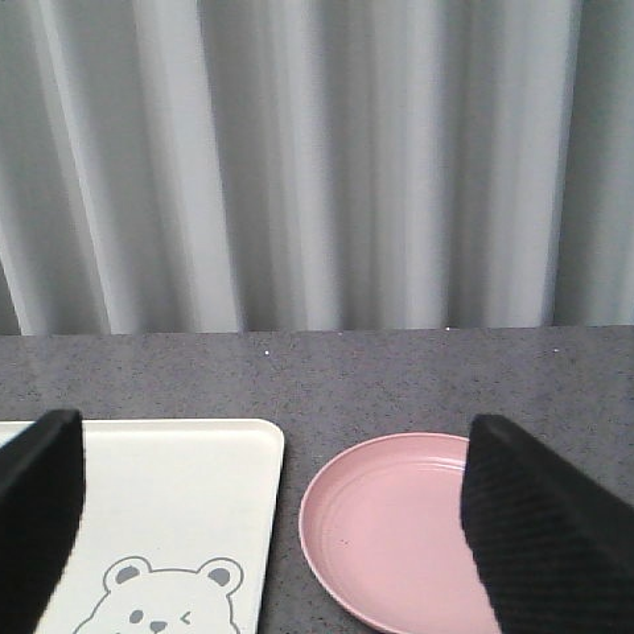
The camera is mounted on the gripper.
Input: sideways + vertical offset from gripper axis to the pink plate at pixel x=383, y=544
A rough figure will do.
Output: The gripper should go 8 centimeters to the right and 28 centimeters down.
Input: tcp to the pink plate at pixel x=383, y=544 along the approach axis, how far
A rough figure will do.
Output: Looks like 29 centimeters.
